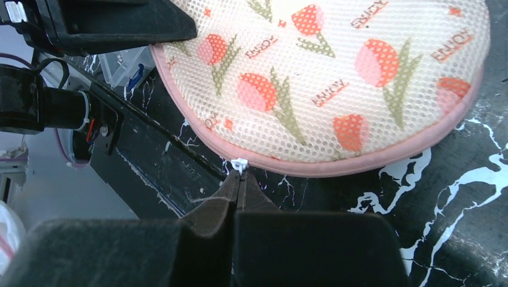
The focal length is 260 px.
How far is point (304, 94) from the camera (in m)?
0.138
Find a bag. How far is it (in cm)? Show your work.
Location: (320, 86)
Endpoints: (167, 88), (477, 88)
Span in the image = 477 - 167 = 310 px
Real span ~ 16.4 cm
Distance = focal length * real span / span in the image = 260 * 16.4 / 310 = 13.8 cm
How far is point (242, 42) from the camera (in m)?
0.159
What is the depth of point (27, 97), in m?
0.335
